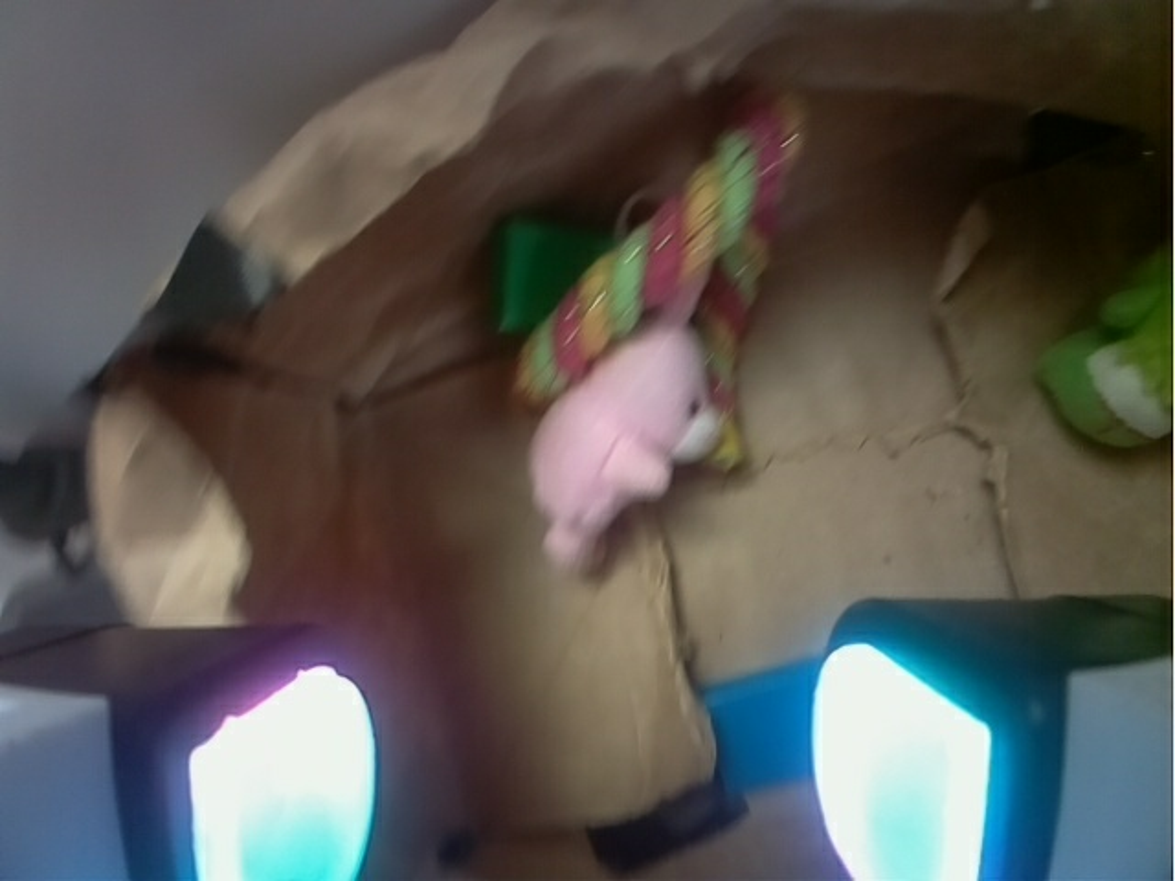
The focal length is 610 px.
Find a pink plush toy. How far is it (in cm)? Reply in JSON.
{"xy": [610, 441], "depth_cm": 16.2}
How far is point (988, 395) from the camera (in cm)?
17.5
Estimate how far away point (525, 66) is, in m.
0.10
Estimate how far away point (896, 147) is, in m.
0.17
